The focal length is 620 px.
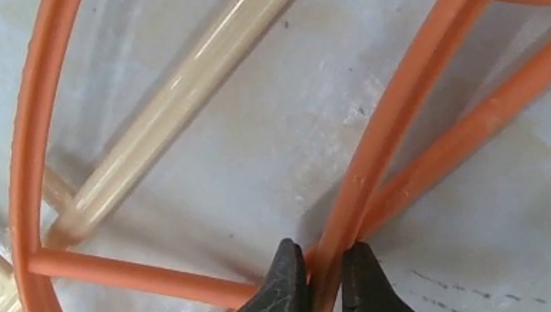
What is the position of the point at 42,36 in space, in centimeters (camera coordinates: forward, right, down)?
(15.1, -5.3, -2.8)

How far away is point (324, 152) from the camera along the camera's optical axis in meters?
0.146

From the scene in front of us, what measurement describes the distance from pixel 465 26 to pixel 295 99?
4.2 cm

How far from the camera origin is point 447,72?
0.131 meters

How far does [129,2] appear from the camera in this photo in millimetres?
152

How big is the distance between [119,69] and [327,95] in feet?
0.174

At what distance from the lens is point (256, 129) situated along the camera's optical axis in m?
0.150

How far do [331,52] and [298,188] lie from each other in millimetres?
34

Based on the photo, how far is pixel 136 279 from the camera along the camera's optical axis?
169 millimetres

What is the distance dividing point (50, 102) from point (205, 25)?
0.142ft

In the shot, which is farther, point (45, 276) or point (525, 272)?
point (45, 276)

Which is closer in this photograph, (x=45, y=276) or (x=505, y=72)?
(x=505, y=72)

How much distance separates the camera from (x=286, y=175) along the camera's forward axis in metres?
0.151

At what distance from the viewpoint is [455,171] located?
0.449 feet

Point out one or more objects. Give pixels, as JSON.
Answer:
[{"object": "orange hanger", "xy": [434, 62]}]

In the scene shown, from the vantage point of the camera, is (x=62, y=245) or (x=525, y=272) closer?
(x=525, y=272)

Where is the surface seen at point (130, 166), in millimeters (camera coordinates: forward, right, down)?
(163, -36, 3)

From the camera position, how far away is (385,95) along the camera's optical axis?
0.428 ft
